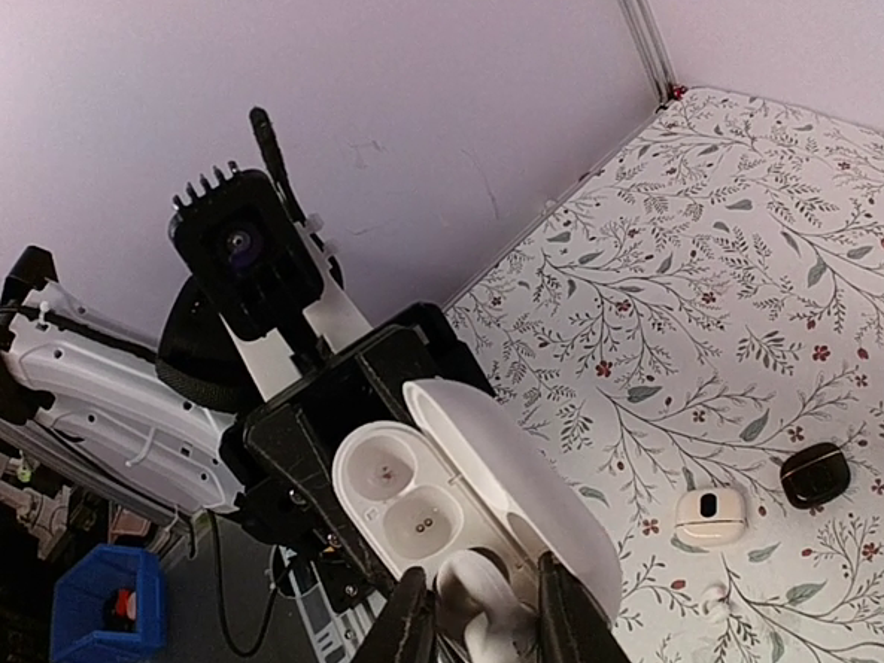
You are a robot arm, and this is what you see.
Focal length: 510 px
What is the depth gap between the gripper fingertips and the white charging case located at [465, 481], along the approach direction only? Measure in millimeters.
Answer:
16 mm
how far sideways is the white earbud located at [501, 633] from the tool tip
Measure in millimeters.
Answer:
right 3 mm
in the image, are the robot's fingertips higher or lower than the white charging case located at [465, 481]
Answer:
lower
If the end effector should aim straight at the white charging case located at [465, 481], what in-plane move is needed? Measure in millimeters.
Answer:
left 4 mm, up 15 mm
